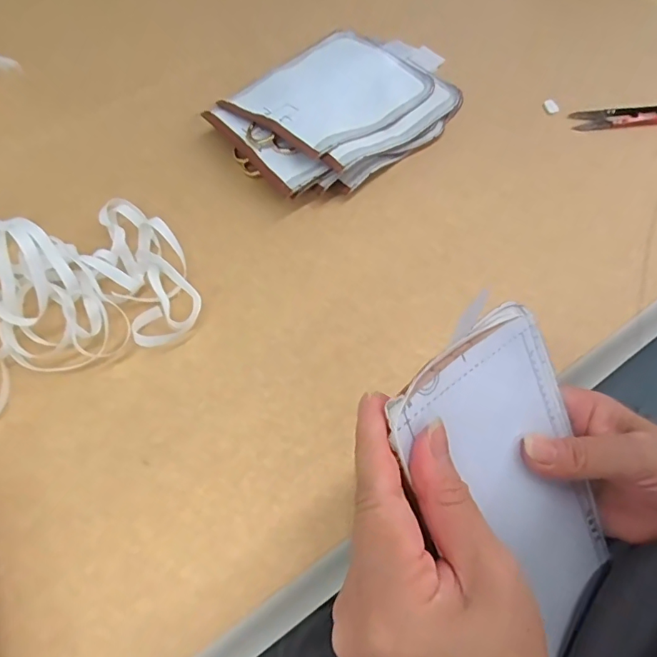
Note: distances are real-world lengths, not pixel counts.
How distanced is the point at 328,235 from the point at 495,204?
15.7 centimetres

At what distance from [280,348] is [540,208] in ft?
0.875

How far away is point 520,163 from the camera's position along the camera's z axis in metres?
0.465

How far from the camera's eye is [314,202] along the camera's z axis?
43.2 centimetres

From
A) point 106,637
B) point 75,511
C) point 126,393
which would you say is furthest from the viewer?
point 126,393

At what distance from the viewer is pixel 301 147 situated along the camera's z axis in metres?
0.409

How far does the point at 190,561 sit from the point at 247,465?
0.223 feet

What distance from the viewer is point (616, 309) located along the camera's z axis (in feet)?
1.291

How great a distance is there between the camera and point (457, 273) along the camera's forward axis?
1.351 ft

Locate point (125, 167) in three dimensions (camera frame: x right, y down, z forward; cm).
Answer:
(-18.3, -14.5, 43.9)

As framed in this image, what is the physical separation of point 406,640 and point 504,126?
0.460m

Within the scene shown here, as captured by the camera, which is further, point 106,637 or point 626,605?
point 106,637

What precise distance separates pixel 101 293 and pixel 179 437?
12.1 centimetres

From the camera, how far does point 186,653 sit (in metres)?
0.290

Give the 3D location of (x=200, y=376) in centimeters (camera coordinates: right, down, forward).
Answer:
(-9.6, 3.6, 36.5)

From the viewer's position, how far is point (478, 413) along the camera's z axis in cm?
23.7

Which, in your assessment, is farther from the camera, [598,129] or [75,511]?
[598,129]

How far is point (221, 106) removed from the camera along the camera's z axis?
440 mm

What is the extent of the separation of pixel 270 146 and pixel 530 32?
2.106ft

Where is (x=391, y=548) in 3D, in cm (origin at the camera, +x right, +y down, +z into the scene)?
(2.3, 7.9, 17.5)

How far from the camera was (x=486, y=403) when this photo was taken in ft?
0.792

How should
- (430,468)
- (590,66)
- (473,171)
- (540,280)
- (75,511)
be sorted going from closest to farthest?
(430,468) < (75,511) < (540,280) < (473,171) < (590,66)
